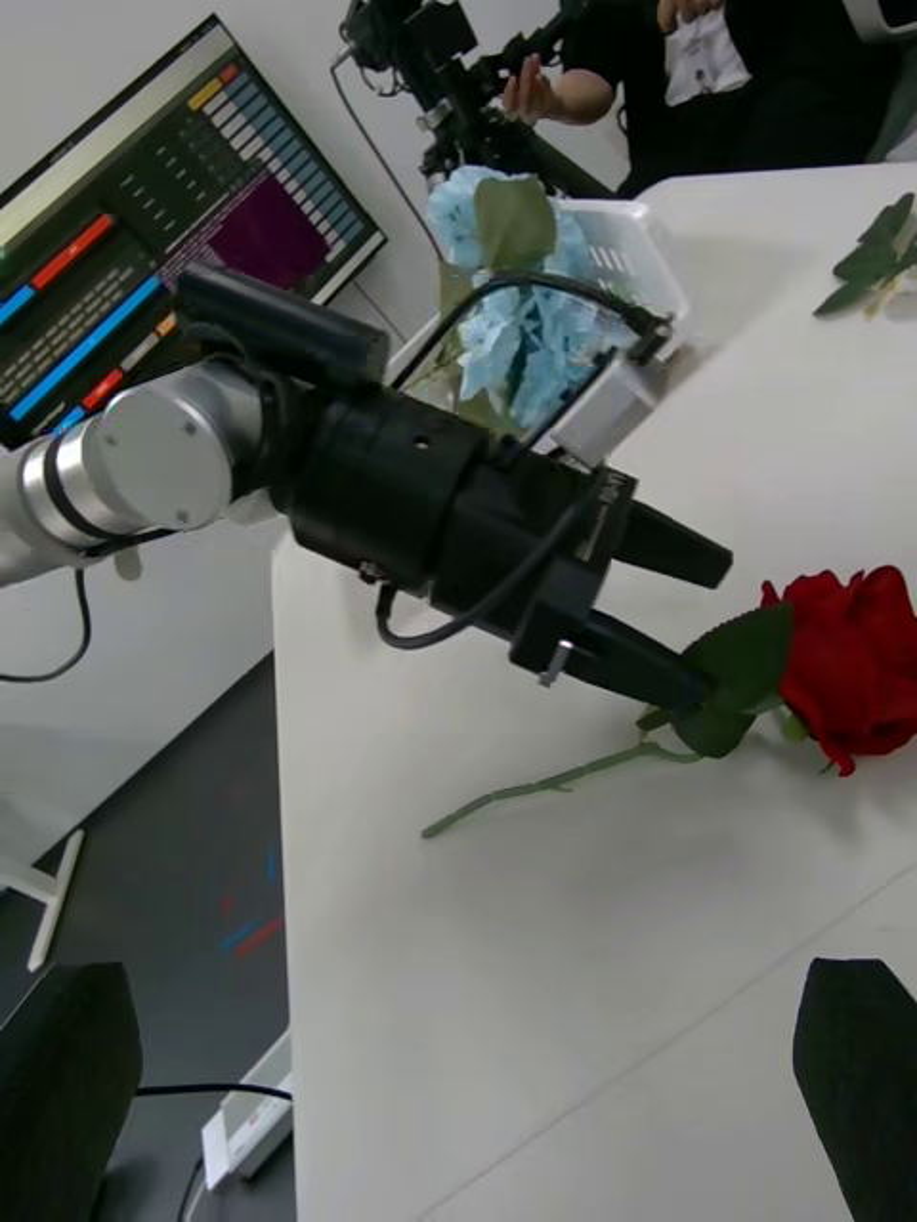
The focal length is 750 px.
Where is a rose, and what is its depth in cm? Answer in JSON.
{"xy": [851, 669], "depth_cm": 29.0}
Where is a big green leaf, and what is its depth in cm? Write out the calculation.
Location: (511, 226)
Opposite edges: (477, 226), (555, 219)
Size in the image = sqrt((555 - 477)**2 + (226 - 219)**2) = 78 px
Actual size ~ 7.0 cm
Depth = focal length * actual size / size in the image = 750 * 7.0 / 78 = 67.3 cm
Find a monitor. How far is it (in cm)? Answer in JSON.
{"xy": [90, 260], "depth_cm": 170.2}
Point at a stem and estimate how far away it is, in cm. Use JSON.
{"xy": [562, 783], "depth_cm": 42.7}
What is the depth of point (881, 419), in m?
0.441
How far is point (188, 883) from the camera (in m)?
2.193
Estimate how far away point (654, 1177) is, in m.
0.277
